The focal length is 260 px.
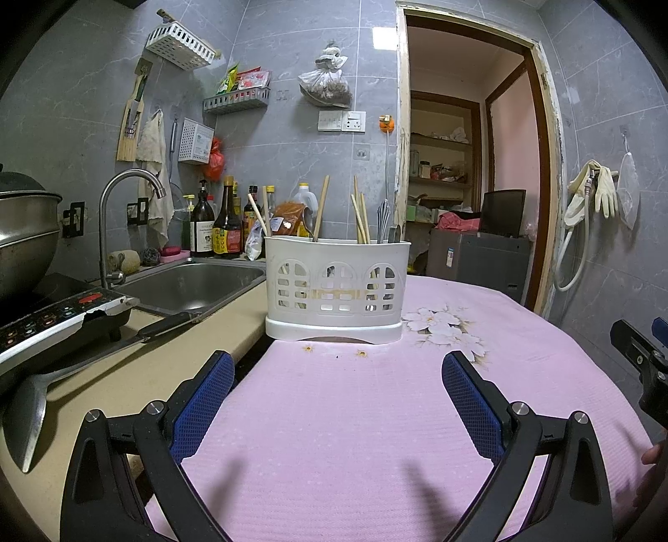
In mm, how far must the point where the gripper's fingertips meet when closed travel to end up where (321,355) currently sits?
162

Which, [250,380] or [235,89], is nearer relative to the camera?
[250,380]

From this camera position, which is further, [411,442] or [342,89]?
[342,89]

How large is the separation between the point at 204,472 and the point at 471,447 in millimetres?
192

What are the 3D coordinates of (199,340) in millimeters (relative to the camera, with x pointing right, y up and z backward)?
(-167, -72, -277)

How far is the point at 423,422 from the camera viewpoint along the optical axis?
180 mm

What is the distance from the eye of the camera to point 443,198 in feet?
6.488

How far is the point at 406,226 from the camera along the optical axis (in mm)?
2091

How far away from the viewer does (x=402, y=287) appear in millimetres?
323

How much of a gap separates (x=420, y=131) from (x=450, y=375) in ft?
7.764

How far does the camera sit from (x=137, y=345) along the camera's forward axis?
238 mm

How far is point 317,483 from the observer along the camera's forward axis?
0.405ft

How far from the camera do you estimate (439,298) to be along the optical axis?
503mm

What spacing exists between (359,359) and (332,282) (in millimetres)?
94

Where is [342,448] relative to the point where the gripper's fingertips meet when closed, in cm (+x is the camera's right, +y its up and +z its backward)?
(0.5, -8.4, -2.4)

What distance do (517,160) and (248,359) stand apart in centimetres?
185.2

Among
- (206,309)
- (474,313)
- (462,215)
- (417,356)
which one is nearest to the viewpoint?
(417,356)

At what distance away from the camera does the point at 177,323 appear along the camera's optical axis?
27.7 cm

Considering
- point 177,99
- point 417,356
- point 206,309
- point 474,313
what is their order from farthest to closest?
point 177,99 → point 474,313 → point 206,309 → point 417,356

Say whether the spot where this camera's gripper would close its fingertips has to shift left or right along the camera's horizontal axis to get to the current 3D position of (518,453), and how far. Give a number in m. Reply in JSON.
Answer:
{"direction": "right", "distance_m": 0.049}

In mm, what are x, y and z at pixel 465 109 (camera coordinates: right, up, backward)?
(1163, 1537, -1685)

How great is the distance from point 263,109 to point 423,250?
1711 millimetres

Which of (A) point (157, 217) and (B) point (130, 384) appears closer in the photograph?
(B) point (130, 384)

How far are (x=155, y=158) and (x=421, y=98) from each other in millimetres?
2153

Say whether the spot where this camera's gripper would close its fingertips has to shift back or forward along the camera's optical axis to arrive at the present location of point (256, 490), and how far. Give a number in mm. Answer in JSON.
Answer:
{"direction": "back", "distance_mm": 20}

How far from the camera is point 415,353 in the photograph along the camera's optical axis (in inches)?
11.53

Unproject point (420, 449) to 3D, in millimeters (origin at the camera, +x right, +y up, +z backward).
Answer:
(63, -123, -151)
